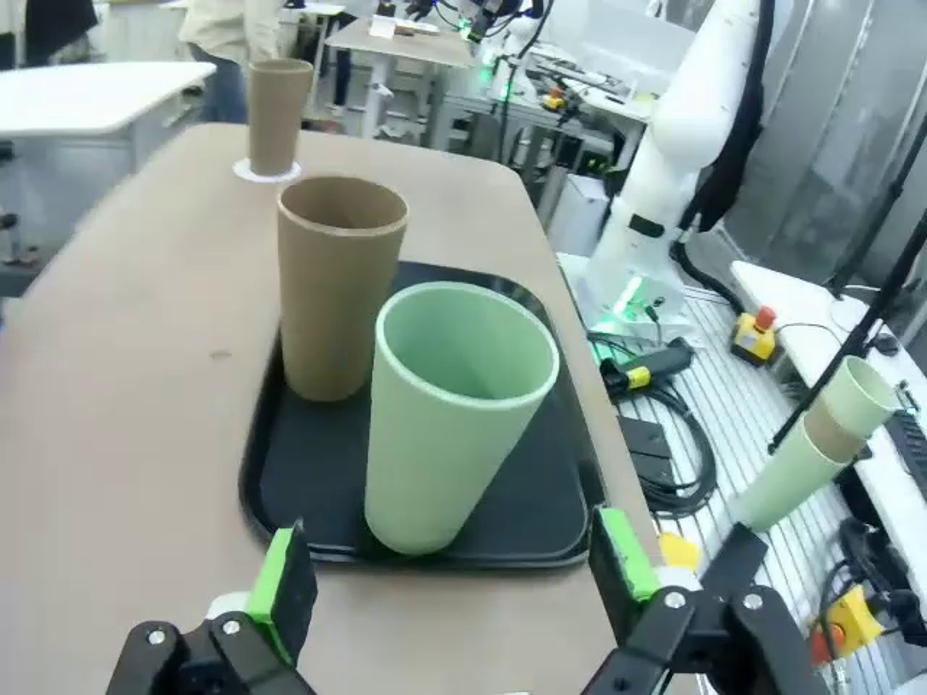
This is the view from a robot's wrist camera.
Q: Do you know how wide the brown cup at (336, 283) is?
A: Close to 0.072 m.
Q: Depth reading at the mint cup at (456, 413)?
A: Somewhere near 0.209 m.
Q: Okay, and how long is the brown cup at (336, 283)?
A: It's about 0.165 m long.
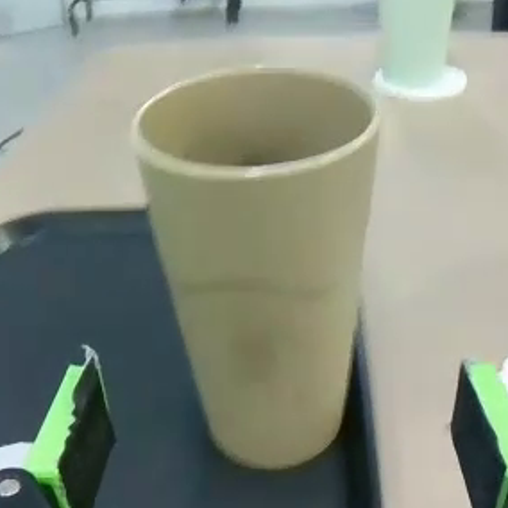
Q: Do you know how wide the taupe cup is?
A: Close to 0.072 m.
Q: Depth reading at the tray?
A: Somewhere near 0.333 m.
